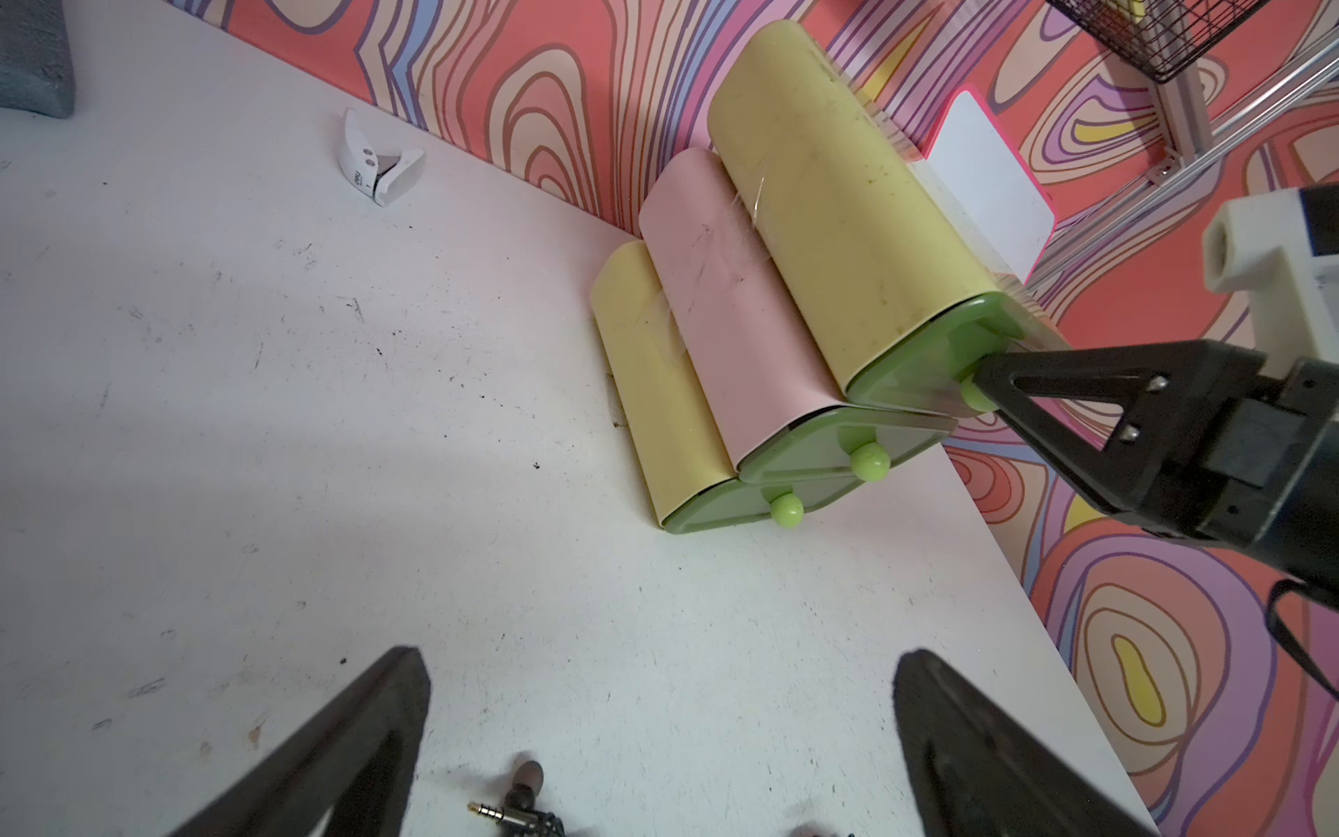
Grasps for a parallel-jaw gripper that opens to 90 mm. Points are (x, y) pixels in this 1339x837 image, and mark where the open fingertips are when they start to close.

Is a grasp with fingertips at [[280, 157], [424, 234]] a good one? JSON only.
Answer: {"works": false, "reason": "slips"}

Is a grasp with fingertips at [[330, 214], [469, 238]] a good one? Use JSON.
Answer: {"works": false, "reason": "misses"}

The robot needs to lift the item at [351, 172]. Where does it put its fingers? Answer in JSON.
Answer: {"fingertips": [[320, 151], [430, 197]]}

